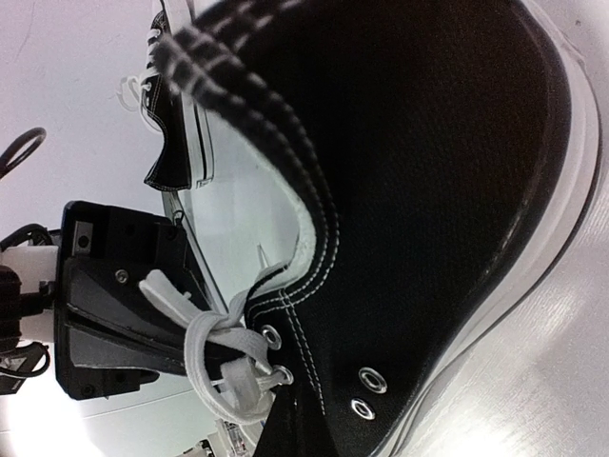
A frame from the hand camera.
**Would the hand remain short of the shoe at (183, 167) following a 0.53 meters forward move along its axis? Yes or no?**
no

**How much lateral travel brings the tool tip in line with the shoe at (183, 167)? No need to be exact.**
left 0.12 meters

